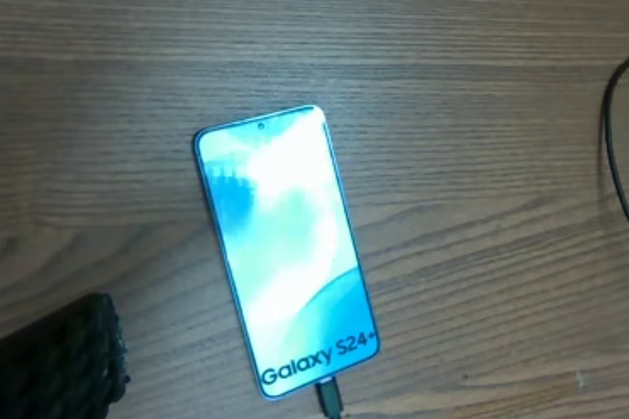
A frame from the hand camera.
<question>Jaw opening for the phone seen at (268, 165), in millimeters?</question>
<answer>roughly 73 mm</answer>
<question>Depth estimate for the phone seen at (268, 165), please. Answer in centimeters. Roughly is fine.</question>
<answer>roughly 31 cm</answer>
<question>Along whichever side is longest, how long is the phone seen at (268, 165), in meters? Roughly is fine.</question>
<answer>roughly 0.16 m</answer>
